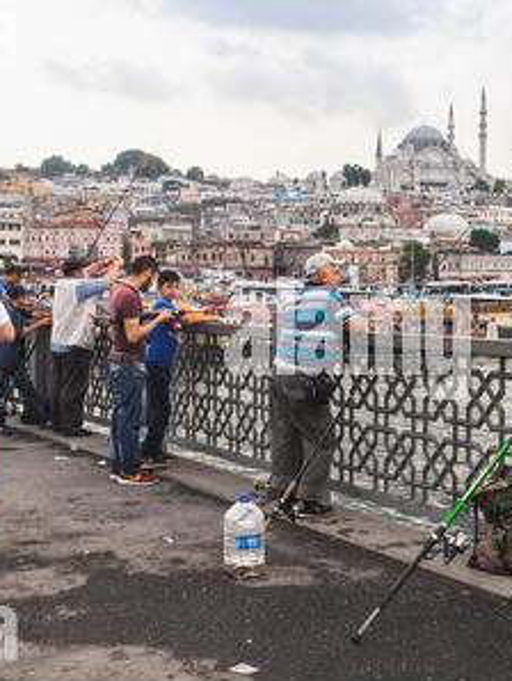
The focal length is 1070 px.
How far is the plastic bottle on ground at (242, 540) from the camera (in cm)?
448.8
